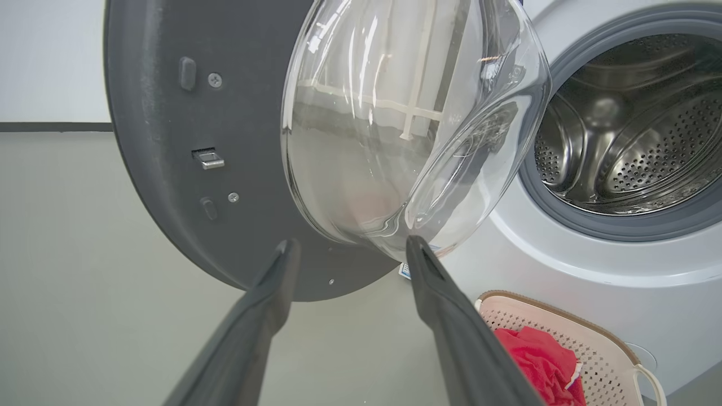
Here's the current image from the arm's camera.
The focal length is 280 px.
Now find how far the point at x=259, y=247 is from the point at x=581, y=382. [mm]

About 623 mm.

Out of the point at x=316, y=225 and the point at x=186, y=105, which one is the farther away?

The point at x=316, y=225.

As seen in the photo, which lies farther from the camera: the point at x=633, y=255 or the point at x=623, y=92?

The point at x=623, y=92.

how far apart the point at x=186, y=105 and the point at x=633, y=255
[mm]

About 618 mm.

